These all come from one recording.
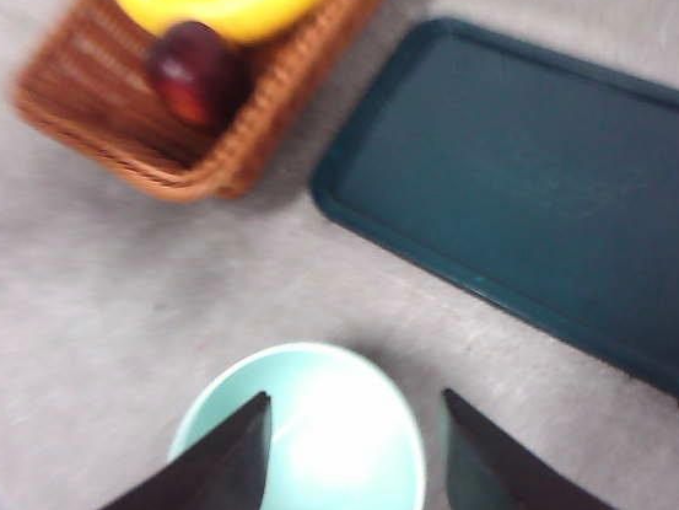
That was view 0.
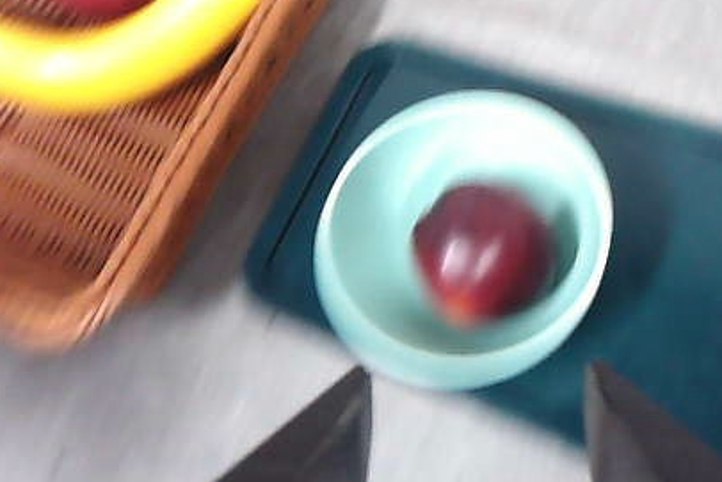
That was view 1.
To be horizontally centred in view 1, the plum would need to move left.
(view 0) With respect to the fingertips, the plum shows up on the left side of the frame.
